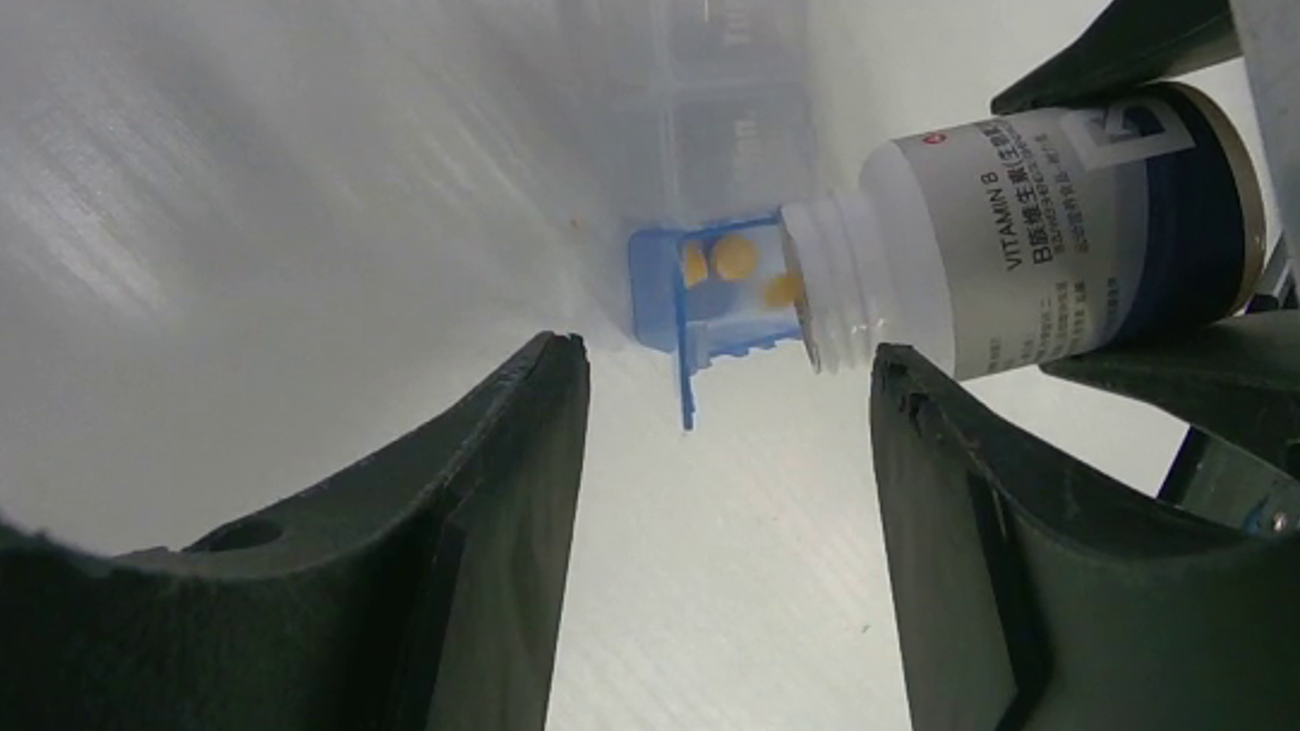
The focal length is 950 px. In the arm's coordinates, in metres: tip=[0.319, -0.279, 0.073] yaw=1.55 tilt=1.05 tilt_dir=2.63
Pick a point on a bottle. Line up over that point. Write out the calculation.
Bottle: at (1030, 238)
Going straight down, the gripper lands at: (554, 332)
Gap right in the image: about 0.053 m
Gap up in the image: about 0.019 m
Image right, in the arm's axes = (cos(yaw), sin(yaw)) = (cos(1.55), sin(1.55)) = (0.021, 1.000)
Image up, in the arm's axes = (-sin(yaw), cos(yaw)) = (-1.000, 0.021)
Move = gap right * image right + gap up * image up = 0.053 * (0.021, 1.000) + 0.019 * (-1.000, 0.021) = (-0.018, 0.053) m
Goal = tip + move = (0.319, -0.279) + (-0.018, 0.053) = (0.301, -0.226) m
Length of the move = sqrt((-0.018)^2 + 0.053^2) = 0.056 m
Lined up to begin with (within 0.02 m)? 0.056 >= 0.02, so no
